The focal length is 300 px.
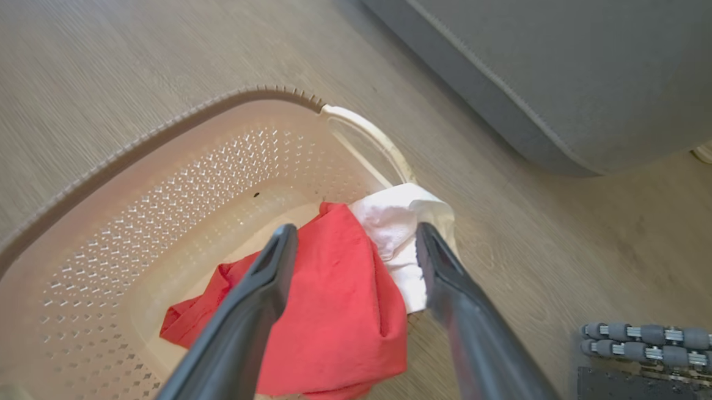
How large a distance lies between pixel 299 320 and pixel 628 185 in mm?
669

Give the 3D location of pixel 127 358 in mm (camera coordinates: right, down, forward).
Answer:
(-215, 150, 281)

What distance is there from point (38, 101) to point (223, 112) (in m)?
0.30

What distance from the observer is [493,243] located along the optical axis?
439 mm

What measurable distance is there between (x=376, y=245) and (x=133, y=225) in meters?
0.21

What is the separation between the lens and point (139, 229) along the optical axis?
10.46 inches

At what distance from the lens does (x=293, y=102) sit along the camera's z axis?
0.26 m

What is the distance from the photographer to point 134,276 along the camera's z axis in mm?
297

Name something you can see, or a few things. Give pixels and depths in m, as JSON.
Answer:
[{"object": "white garment", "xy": [393, 221], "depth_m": 0.251}, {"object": "red garment", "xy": [337, 313], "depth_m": 0.200}]

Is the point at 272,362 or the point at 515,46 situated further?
the point at 515,46

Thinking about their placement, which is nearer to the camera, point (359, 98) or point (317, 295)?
point (317, 295)

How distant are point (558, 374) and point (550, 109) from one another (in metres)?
0.36

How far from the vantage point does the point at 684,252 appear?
1.750 ft

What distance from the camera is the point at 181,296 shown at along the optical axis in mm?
321

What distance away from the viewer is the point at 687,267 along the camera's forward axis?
0.52 meters

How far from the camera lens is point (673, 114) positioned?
0.871ft

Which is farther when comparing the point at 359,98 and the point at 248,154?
the point at 359,98

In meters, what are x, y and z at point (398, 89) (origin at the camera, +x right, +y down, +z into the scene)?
(0.069, -0.181, 0.482)
